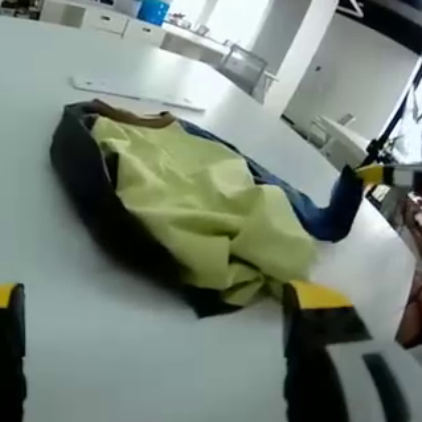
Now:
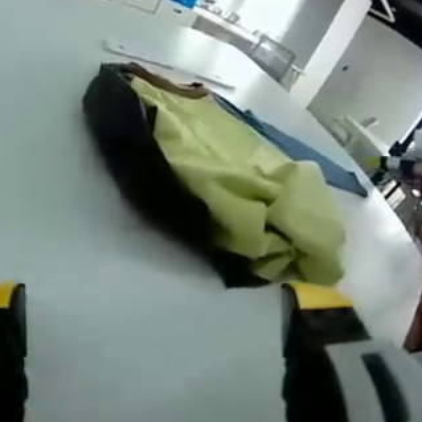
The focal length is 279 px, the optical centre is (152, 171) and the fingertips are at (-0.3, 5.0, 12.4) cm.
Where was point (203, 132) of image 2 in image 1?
[167, 165]
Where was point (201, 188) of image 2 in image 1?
[162, 233]
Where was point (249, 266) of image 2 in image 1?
[219, 296]
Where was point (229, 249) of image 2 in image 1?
[195, 285]
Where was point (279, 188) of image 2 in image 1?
[242, 220]
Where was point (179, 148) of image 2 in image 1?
[142, 192]
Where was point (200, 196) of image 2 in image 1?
[161, 241]
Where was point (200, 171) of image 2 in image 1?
[160, 216]
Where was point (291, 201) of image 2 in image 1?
[256, 230]
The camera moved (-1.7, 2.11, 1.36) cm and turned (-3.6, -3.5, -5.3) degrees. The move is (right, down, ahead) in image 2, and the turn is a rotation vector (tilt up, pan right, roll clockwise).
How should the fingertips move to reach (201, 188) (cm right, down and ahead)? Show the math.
In image 1: (162, 233)
Lens distortion: small
Without the rotation = (162, 233) rotated by (3.6, 3.5, 5.3) degrees = (174, 216)
Parallax in y = 216 - 188 = 28 px
Pixels from centre = 216 - 171 = 45 px
Depth = (focal length * move down - pixels from centre * move ahead) / parallax = (279 * 2.11 - 45 * 1.36) / 28 = (588.69 - 61.2) / 28 = 527.49 / 28 = 18.8 cm
Right of the camera = (x - centre x) * depth / focal length = (201 - 152) * 18.8 / 279 = 3.3 cm
Down from the camera = (y - centre y) * depth / focal length = (188 - 171) * 18.8 / 279 = 1.1 cm
From the fingertips = (right, down, depth) - fingertips = (3.3, 1.1, 18.8) - (-0.3, 5.0, 12.4) = (3.6, -3.9, 6.4) cm
Between the fingers? no
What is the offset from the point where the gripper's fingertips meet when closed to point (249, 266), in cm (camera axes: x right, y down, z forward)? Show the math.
In image 1: (219, 296)
Lens distortion: too large to triangulate
Depth ≈ 19.9 cm
Right of the camera ≈ 7.6 cm
Down from the camera ≈ 7.4 cm
From the fingertips = (right, down, depth) - fingertips = (7.6, 7.4, 19.9) - (-0.3, 5.0, 12.4) = (7.9, 2.4, 7.5) cm
Between the fingers? no
